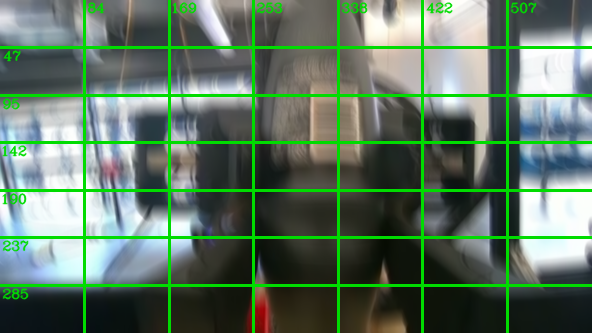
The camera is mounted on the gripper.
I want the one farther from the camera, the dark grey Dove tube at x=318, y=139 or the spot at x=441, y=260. dark grey Dove tube at x=318, y=139
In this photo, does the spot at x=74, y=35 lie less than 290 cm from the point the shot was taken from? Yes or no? no
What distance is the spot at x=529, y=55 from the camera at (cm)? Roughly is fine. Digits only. 370
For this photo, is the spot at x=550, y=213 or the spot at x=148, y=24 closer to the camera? spot at x=550, y=213
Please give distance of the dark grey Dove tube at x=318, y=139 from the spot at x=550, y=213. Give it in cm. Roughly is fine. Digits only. 418
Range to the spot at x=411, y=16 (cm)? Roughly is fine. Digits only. 398
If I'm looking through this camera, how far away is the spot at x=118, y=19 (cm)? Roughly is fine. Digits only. 431
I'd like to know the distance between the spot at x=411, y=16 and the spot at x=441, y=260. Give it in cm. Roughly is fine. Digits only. 466
